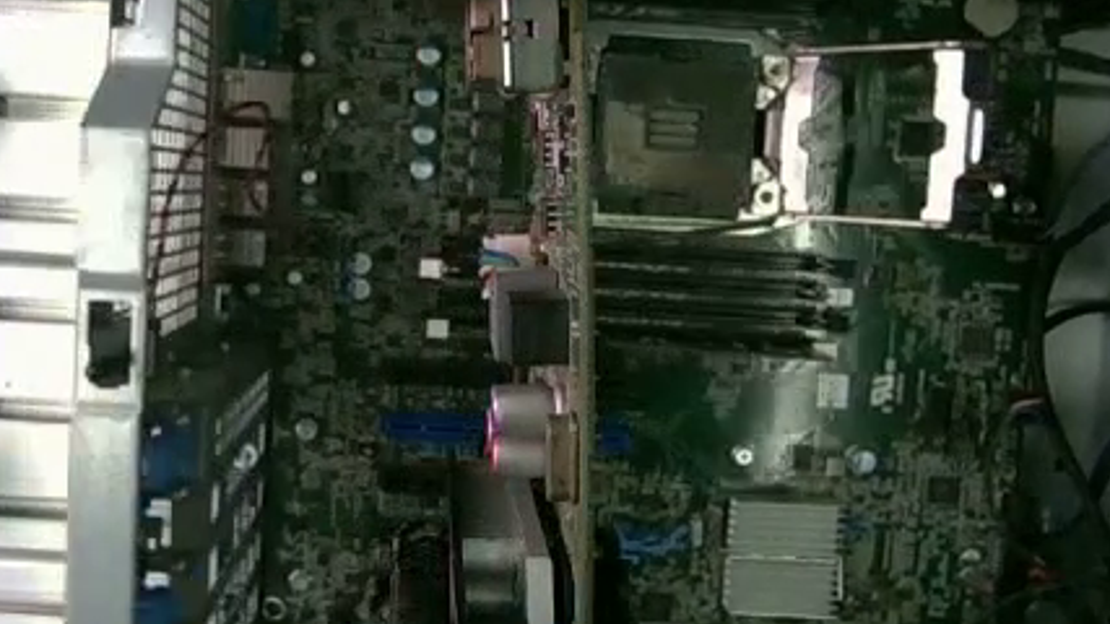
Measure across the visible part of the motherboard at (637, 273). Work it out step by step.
Physical span ≈ 29.0 cm
Endpoints: (238, 251), (1020, 295)
Apparent span = √((1020 − 238)² + (295 − 251)²) = 783 px
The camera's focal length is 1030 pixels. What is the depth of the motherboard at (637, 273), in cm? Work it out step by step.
Distance from the camera = focal length × physical span / apparent span = 1030 × 29.0 / 783 = 38.1 cm
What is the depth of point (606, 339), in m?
0.383
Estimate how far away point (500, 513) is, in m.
0.130
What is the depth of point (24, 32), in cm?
39.4
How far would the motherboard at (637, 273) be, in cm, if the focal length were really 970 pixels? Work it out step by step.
Distance from the camera = focal length × physical span / apparent span = 970 × 29.0 / 783 = 35.9 cm
